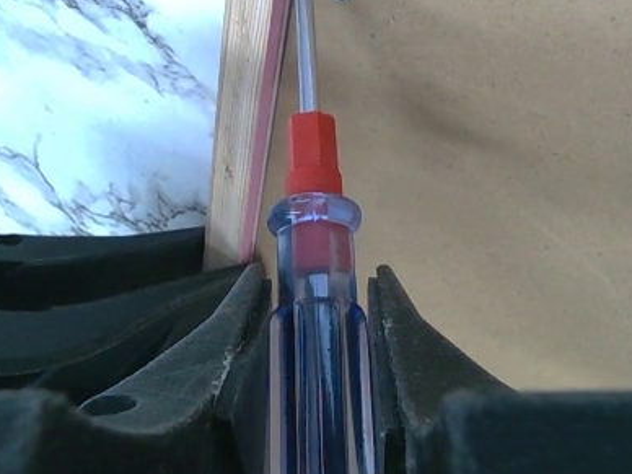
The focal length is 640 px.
> I'd like the distance from the camera to the surface at 429,311. (in mm) A rough figure will do.
219 mm
> At what distance from the camera does the surface at 456,114 appear? (in mm) A rough figure will do.
179 mm
> does the surface at 176,65 exceed 380 mm in distance from the camera
no
> how far behind the surface at 553,328, depth-wise, is the surface at 140,75? (in mm) A rough figure will do.
36 mm
> How much extra distance from the camera does the surface at 196,251 have compared with the surface at 621,375? (in mm) A rough figure will do.
42 mm
